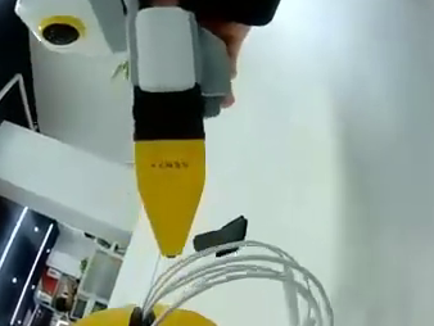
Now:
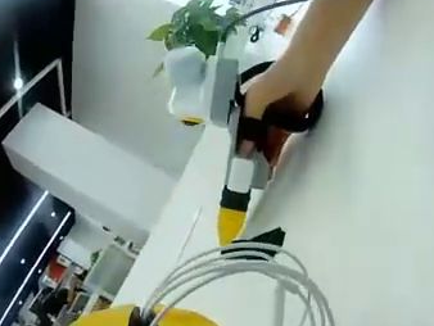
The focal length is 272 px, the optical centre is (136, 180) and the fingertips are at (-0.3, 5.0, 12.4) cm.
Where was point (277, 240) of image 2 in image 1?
[242, 229]
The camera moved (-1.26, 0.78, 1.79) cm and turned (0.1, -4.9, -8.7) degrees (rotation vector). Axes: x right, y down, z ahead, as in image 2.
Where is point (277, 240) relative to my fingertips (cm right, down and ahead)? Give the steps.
Same point in image 1: (242, 229)
Lens distortion: too large to triangulate
Depth by eye ≈ 19.9 cm
Right of the camera ≈ 11.7 cm
Down from the camera ≈ 5.0 cm
From the fingertips = (right, down, depth) - fingertips = (11.7, 5.0, 19.9) - (-0.3, 5.0, 12.4) = (12.0, 0.0, 7.5) cm
Between the fingers? no
